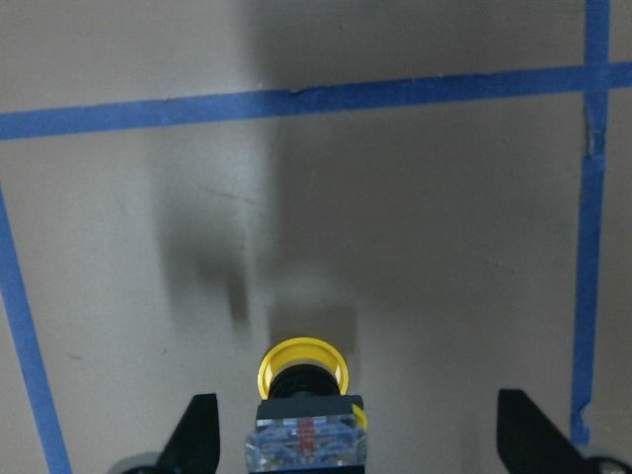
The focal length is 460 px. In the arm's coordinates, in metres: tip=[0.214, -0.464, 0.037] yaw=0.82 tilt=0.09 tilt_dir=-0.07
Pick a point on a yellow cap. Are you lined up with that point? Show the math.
Yellow cap: pixel (294, 351)
Where the gripper would land: (354, 403)
Gap right in the image ≈ -0.020 m
Gap up in the image ≈ 0.003 m
Image right, in the arm's axes = (cos(yaw), sin(yaw)) = (cos(0.82), sin(0.82)) = (0.682, 0.731)
Image up, in the arm's axes = (-sin(yaw), cos(yaw)) = (-0.731, 0.682)
Move = gap right · image right + gap up · image up = -0.020 · (0.682, 0.731) + 0.003 · (-0.731, 0.682) = (-0.016, -0.013) m
Goal = tip + move = (0.214, -0.464) + (-0.016, -0.013) = (0.198, -0.477) m
Length of the move = √((-0.016)² + (-0.013)²) = 0.021 m
Lined up (within 0.02 m)? 0.021 ≥ 0.02, so no
